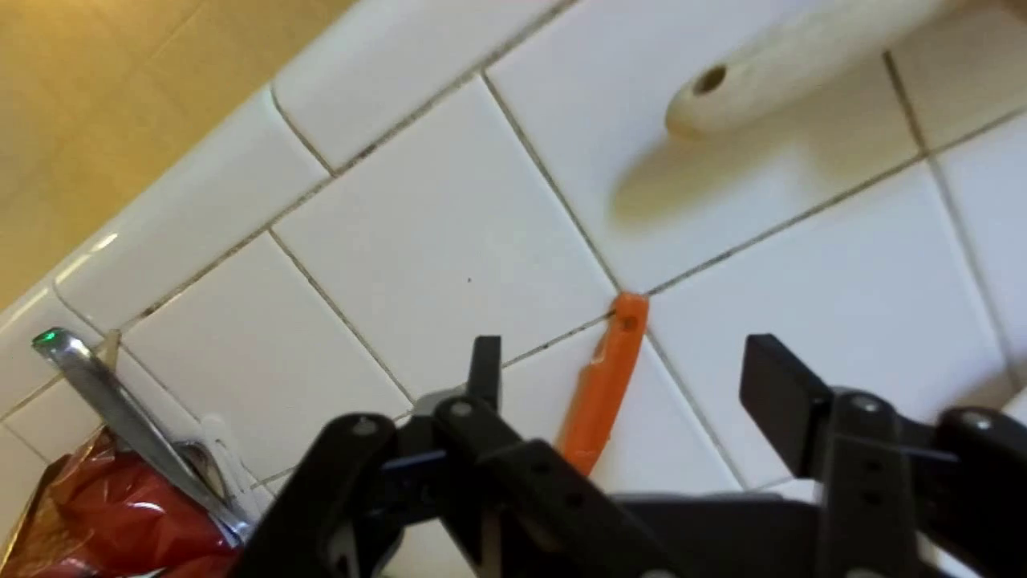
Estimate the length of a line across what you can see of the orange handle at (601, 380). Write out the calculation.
Real size ≈ 2.1 cm
Endpoints: (580, 373), (626, 390)
Size in the image = √((626 − 580)² + (390 − 373)²) = 49 px
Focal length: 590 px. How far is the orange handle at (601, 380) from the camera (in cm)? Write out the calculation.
Depth = focal length × real size / size in the image = 590 × 2.1 / 49 = 25.3 cm
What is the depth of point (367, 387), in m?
0.28
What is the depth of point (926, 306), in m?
0.22
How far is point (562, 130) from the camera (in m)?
0.21
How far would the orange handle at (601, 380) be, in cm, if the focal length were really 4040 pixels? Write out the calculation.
Depth = focal length × real size / size in the image = 4040 × 2.1 / 49 = 173.1 cm
